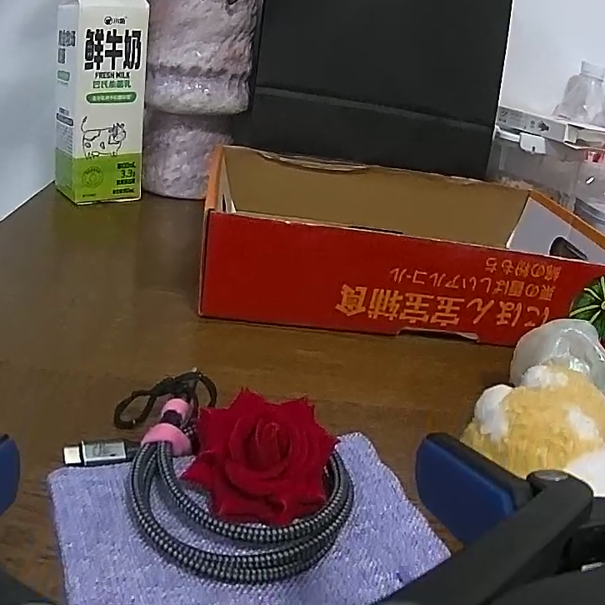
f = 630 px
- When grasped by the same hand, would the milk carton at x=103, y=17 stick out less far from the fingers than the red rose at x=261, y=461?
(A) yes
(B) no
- B
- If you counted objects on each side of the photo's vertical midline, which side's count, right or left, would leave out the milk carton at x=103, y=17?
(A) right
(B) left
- A
